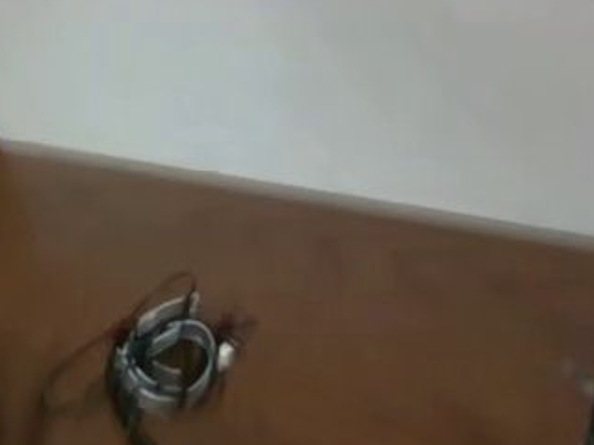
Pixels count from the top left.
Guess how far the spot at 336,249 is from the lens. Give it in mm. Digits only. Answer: 716
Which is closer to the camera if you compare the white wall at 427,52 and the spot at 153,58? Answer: white wall at 427,52
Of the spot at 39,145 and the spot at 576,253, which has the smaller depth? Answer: spot at 576,253
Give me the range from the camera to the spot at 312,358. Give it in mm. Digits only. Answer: 579
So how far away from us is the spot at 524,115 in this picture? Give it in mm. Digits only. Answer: 615
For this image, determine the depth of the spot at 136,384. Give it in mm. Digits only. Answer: 550
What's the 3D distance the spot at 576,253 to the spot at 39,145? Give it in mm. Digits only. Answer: 830
